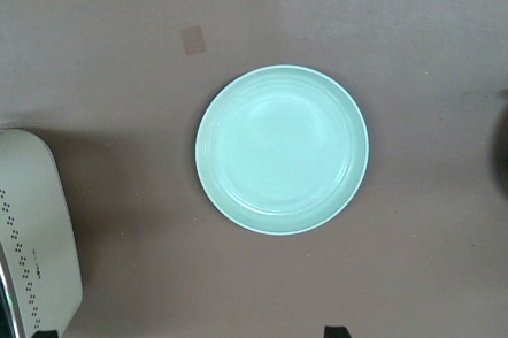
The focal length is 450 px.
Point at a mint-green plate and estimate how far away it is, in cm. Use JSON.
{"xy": [282, 136], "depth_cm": 52.3}
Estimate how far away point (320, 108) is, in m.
0.513
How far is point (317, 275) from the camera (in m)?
0.573
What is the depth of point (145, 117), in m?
0.524
